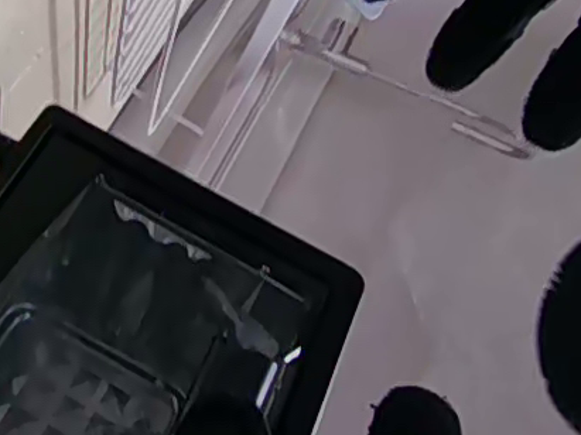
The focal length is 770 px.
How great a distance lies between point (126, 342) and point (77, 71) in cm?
18.3

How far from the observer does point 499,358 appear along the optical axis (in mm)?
744

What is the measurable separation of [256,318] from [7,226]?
0.12m

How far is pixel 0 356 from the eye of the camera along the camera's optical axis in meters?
0.31

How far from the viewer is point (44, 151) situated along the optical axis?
35.2 cm

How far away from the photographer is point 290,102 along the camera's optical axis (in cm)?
80.9

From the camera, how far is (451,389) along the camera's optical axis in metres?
0.72

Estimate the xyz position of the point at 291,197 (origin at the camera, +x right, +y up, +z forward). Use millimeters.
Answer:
(-2, 21, 764)

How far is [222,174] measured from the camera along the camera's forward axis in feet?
2.47

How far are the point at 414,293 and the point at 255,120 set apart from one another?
232mm

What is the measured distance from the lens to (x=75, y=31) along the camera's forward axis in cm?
40.0

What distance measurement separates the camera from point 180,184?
0.36m

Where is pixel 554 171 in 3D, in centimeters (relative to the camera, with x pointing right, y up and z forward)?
(27.9, 5.1, 86.2)

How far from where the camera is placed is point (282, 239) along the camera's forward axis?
14.36 inches

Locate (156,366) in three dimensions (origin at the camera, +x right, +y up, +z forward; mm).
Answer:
(-61, -66, 343)
